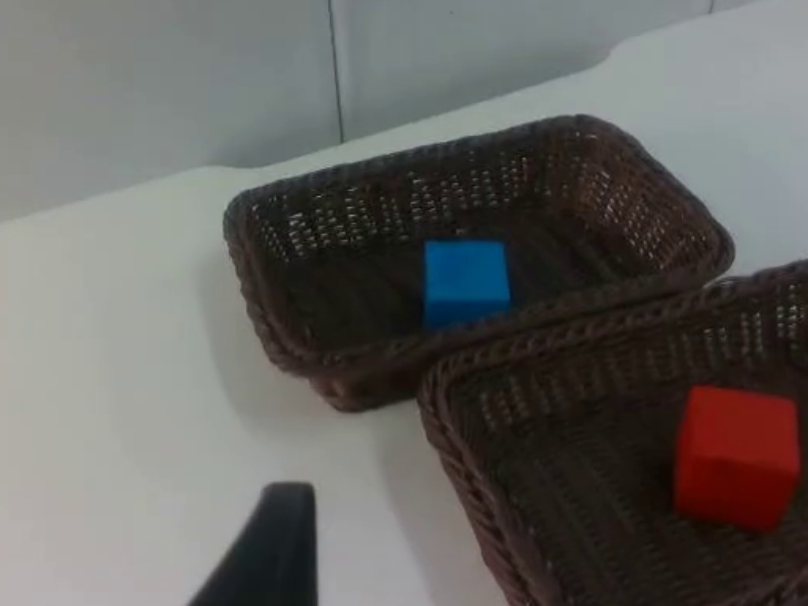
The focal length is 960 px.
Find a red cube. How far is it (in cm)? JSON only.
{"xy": [733, 458], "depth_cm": 47.2}
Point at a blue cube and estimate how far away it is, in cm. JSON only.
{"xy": [467, 281], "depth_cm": 58.1}
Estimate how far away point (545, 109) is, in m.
0.855
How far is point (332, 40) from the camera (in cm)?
81.1
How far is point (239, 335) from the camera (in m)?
0.656
